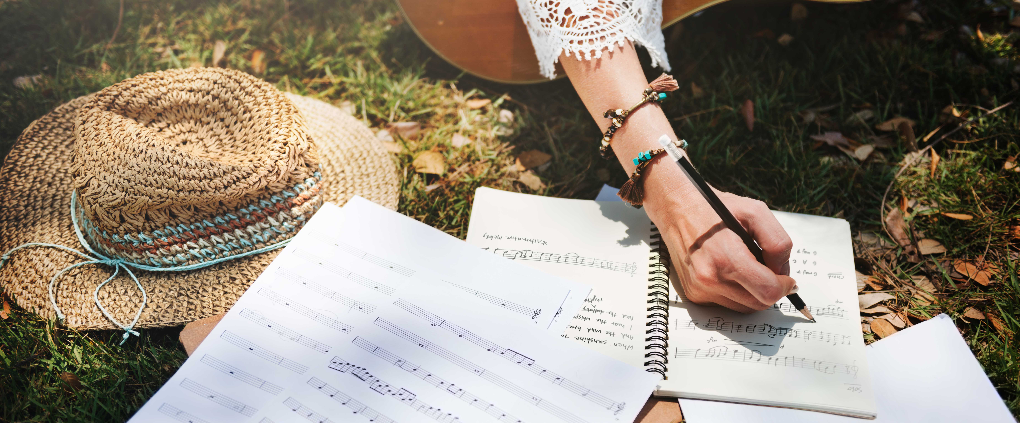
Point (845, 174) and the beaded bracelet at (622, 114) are 24.6cm apart.
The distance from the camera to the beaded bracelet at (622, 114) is 48.8cm.
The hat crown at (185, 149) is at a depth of 47.1cm.
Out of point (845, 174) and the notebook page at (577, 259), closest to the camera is the notebook page at (577, 259).
